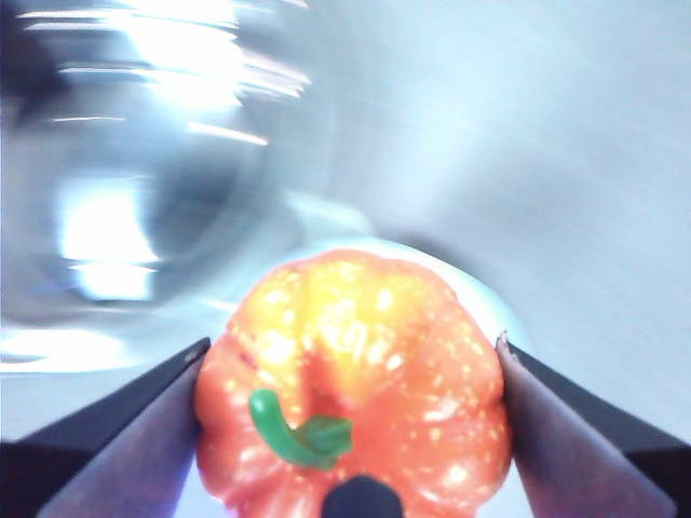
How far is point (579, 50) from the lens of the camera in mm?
392

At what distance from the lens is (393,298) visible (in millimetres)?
105

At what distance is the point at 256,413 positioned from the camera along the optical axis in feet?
0.296

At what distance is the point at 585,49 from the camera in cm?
39.3

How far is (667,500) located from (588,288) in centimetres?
34.0

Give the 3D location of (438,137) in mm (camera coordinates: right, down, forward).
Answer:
(66, -93, 378)

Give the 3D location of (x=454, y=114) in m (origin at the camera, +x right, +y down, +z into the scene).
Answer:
(0.078, -0.111, 0.380)

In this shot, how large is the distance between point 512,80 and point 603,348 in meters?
0.222

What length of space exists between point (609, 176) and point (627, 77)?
8.4 cm

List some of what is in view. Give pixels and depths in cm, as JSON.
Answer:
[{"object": "pumpkin", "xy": [351, 390], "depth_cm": 9.8}]

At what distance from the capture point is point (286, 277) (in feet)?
0.363

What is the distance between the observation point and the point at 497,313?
352mm

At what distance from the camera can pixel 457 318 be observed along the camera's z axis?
4.44 inches

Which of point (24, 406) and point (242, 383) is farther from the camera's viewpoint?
point (24, 406)

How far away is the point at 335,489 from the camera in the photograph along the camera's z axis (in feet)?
0.293

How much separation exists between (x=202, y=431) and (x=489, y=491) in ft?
0.209

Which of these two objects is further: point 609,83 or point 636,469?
point 609,83

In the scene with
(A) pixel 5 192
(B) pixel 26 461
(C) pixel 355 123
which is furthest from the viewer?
(C) pixel 355 123
